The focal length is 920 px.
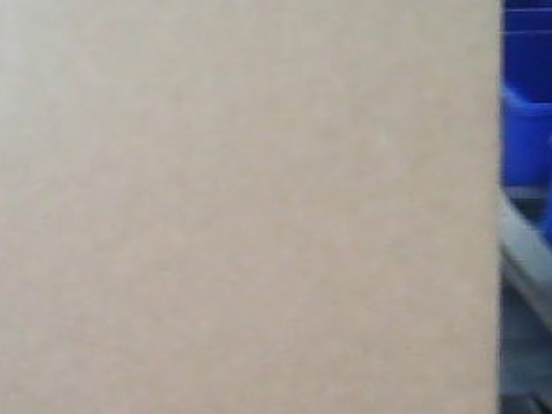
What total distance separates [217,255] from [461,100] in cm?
2.6

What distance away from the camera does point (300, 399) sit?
8.0cm

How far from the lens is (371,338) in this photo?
8.1 cm

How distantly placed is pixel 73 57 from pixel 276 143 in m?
0.020

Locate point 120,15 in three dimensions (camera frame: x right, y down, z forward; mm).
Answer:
(-14, -17, 84)

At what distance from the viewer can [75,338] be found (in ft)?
0.260

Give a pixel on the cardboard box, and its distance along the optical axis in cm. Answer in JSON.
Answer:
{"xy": [231, 203], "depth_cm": 8.2}

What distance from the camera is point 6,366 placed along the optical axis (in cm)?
7.9

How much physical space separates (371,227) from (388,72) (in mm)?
14

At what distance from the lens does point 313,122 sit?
83mm

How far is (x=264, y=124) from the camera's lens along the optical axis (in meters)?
0.083

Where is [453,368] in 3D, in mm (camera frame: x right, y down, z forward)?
(15, 14, 82)

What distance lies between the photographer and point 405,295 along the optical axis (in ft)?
0.269

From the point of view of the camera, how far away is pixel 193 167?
0.082m
